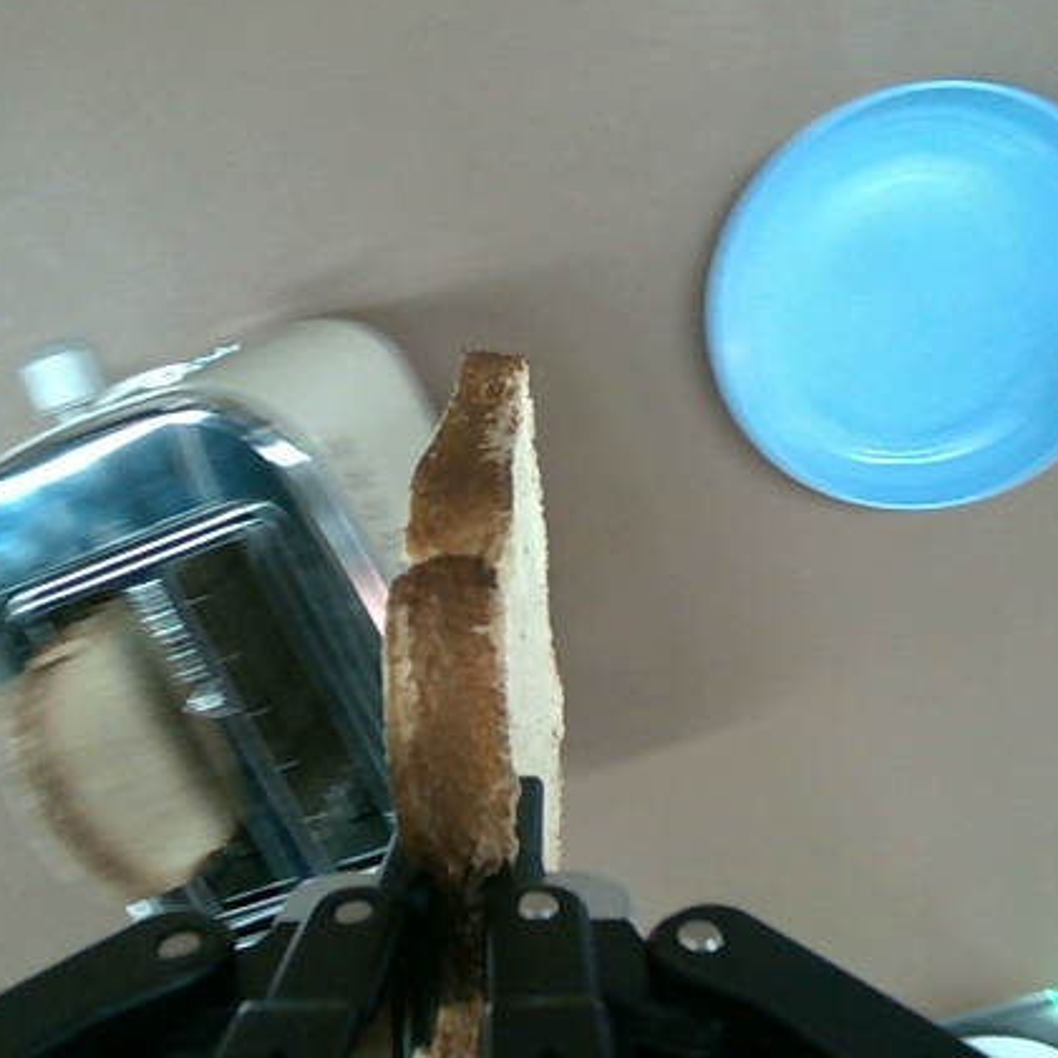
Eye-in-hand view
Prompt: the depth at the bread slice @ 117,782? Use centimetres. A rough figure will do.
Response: The bread slice @ 117,782 lies at roughly 33 centimeters from the camera.

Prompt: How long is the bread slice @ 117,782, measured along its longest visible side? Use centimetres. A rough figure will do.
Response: The longest side of the bread slice @ 117,782 is approximately 10 centimeters.

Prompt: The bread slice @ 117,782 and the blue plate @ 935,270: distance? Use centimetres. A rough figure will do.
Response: The real-world distance between the bread slice @ 117,782 and the blue plate @ 935,270 is approximately 41 centimeters.

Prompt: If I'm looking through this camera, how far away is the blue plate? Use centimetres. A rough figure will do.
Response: Seen from the camera, the blue plate lies at a depth of 46 centimeters.

